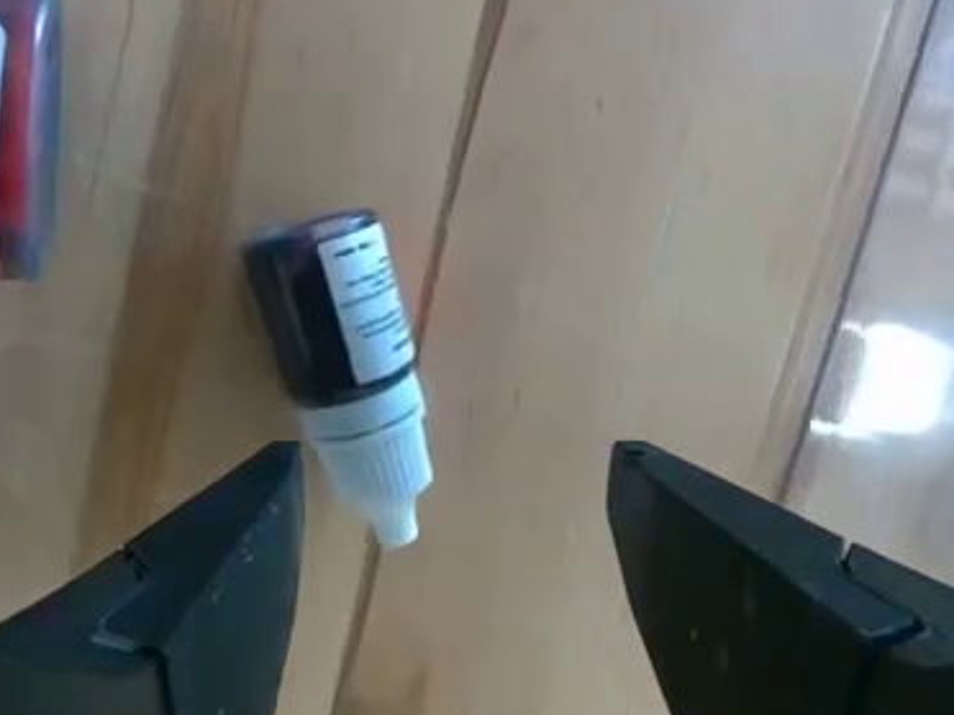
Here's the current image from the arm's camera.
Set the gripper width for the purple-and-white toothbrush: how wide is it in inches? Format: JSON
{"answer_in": null}
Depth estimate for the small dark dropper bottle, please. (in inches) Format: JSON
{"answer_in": 4.4}
